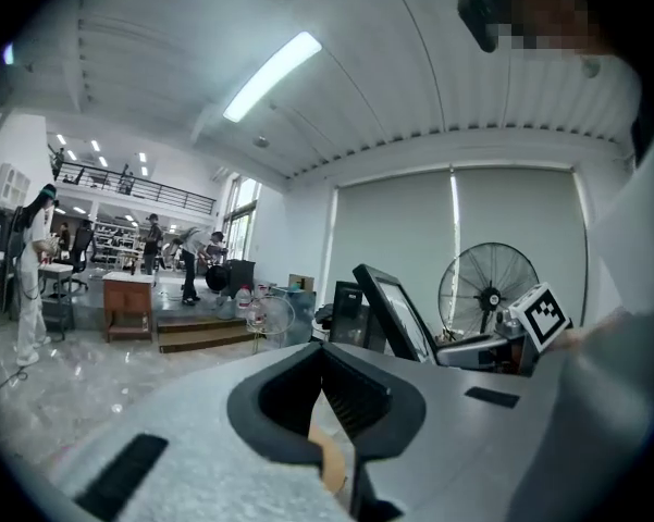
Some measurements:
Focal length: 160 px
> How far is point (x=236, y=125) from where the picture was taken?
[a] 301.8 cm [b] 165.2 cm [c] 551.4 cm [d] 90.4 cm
b
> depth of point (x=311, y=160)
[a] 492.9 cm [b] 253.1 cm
b
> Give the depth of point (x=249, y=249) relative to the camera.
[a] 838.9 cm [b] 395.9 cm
b
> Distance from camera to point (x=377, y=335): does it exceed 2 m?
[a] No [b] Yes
a
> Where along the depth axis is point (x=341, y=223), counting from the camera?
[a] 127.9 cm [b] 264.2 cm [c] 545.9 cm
b
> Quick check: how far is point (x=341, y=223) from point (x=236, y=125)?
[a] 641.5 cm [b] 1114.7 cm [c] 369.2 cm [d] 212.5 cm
d
